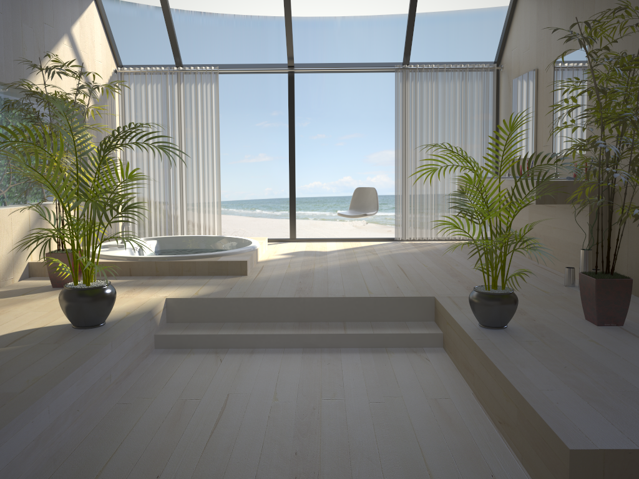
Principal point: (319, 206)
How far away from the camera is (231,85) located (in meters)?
16.5

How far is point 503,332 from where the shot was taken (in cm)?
291

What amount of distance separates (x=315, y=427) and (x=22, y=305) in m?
2.26

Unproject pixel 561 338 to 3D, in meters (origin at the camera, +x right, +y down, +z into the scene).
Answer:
(1.23, 0.67, 2.80)

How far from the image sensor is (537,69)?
541 cm

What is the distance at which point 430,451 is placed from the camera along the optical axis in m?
2.21

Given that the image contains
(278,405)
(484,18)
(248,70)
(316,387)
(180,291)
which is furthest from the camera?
(484,18)

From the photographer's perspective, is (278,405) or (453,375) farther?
(453,375)

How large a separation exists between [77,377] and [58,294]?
5.54 ft

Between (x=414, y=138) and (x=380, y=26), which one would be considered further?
(x=380, y=26)

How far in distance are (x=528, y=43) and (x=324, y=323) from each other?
12.4ft

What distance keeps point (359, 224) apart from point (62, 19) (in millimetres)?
12557

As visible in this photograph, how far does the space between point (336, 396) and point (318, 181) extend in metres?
14.3

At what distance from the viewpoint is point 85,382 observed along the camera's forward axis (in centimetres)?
250

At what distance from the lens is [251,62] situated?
1656 cm

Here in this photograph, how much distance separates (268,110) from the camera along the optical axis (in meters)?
16.7

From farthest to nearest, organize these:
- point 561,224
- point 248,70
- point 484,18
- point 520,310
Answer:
point 484,18, point 248,70, point 561,224, point 520,310

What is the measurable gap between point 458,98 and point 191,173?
3310 mm

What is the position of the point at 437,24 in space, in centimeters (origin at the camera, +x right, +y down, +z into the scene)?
(348, -535, 1626)

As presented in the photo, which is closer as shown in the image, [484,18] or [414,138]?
[414,138]

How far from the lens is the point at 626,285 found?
2972mm

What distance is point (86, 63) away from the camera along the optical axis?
5.73 metres

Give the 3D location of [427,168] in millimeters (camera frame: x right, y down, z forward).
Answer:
(625, -219, 3209)
